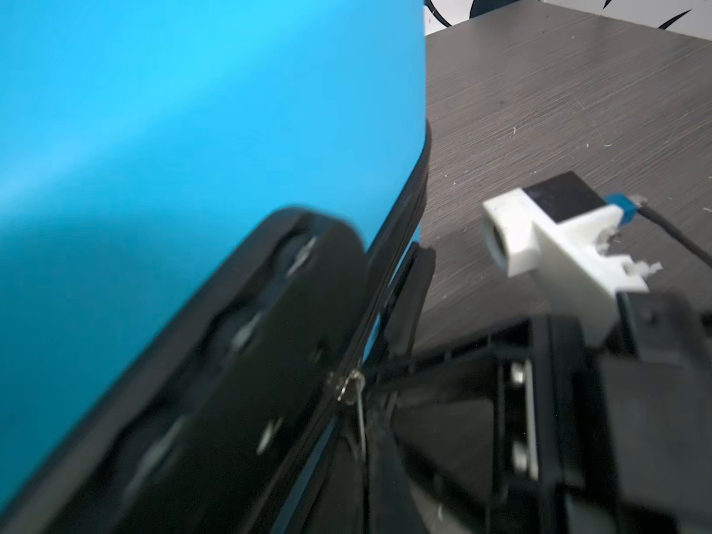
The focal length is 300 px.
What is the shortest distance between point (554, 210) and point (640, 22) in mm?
632

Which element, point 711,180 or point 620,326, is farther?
point 711,180

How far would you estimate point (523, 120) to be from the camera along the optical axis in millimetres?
338

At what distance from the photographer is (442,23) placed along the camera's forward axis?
563 mm

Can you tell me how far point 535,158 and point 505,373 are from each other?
0.909 feet

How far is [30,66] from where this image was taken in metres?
0.039

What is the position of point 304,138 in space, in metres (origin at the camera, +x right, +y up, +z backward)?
(-0.012, 0.028, -0.069)

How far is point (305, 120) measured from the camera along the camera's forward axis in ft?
0.223

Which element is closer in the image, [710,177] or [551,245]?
[551,245]

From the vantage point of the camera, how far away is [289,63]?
2.43 inches

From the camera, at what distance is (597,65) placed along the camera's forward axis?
1.259ft

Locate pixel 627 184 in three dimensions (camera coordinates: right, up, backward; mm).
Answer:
(243, 69, -261)

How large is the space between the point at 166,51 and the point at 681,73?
0.553 m

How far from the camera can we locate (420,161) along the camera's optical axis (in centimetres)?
12.4

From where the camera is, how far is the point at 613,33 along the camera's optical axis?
43.0 cm

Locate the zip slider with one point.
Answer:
(347, 384)

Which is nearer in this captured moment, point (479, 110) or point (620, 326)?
point (620, 326)

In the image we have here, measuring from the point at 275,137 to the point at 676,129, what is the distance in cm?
42.4
